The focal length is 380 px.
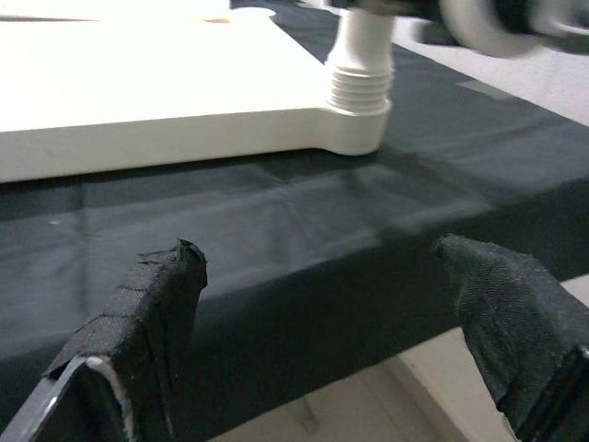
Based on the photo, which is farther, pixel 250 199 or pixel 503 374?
pixel 250 199

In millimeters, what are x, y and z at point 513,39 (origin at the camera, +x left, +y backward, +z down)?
(-104, -176, -88)

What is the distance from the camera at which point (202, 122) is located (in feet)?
0.919

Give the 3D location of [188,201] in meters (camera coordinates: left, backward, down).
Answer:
(0.072, -0.249, -0.014)

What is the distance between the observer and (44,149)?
0.845ft

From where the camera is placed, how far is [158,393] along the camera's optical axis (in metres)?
0.073

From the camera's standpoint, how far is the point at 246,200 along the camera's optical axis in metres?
0.254

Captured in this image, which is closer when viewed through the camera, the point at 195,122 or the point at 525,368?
the point at 525,368

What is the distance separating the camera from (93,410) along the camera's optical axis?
60mm

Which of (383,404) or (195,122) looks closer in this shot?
(195,122)

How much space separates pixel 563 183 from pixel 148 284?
13.00 inches

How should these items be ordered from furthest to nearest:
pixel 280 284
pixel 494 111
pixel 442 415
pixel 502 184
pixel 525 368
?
pixel 442 415, pixel 494 111, pixel 502 184, pixel 280 284, pixel 525 368

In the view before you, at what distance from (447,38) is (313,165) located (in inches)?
5.15

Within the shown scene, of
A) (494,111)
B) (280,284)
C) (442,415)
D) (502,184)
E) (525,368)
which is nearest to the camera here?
(525,368)

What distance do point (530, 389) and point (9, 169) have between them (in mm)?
311

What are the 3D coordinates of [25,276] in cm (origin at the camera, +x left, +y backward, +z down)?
(14.1, -19.3, 2.9)

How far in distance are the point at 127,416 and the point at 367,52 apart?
26.0 centimetres

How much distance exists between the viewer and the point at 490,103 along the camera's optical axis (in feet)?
1.404

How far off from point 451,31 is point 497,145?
0.633 ft

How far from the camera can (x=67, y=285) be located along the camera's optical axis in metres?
0.190

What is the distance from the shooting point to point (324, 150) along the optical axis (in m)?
0.314

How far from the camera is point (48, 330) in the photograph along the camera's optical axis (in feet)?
0.555

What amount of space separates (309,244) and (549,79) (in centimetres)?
43.7
